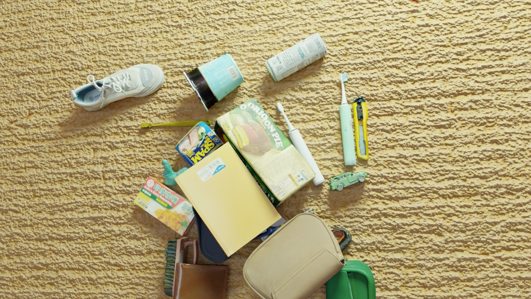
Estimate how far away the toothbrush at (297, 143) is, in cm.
90.8
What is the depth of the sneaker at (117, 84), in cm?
97.8
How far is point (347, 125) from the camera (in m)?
0.883
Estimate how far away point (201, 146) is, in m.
0.906
